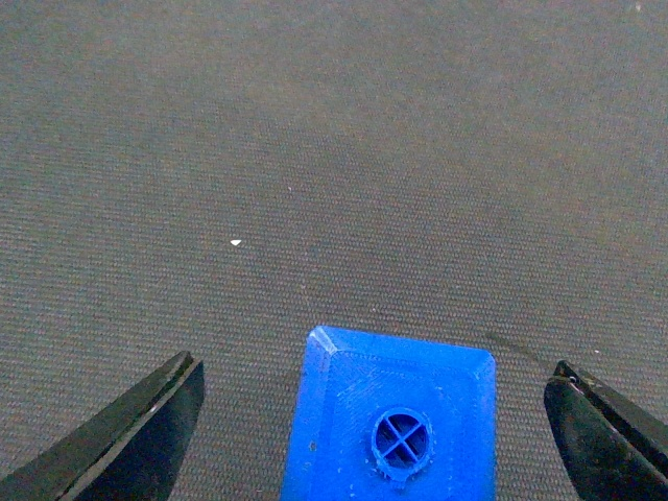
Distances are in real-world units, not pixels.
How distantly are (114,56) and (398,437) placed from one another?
0.238 metres

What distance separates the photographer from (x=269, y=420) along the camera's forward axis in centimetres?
14.8

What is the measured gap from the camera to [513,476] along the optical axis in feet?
0.474

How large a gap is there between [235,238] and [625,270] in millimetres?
170

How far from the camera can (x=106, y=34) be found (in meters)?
0.227

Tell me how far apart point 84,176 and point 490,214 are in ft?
0.605

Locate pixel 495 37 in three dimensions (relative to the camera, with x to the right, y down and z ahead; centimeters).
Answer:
(8.9, -13.2, 24.5)

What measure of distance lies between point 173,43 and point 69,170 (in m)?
0.092

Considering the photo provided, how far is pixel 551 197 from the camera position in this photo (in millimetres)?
196

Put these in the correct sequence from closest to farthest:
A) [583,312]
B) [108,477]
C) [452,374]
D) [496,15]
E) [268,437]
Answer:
[108,477] → [452,374] → [268,437] → [583,312] → [496,15]

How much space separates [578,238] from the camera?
7.38 inches

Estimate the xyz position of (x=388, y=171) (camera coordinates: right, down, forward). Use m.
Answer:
(0.022, -0.042, 0.198)

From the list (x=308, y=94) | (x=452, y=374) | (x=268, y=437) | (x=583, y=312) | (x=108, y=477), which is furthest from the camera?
(x=308, y=94)

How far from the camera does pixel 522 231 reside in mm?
187

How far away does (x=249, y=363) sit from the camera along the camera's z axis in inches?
6.16

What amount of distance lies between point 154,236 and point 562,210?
182 mm

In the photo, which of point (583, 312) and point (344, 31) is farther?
point (344, 31)

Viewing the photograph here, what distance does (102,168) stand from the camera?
0.628 ft

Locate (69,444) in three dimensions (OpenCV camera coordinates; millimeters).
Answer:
(-45, 30, 68)

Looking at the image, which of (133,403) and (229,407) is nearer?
(133,403)

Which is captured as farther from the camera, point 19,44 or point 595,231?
point 19,44

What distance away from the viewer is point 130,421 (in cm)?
7.4

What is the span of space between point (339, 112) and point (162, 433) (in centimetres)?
17.4
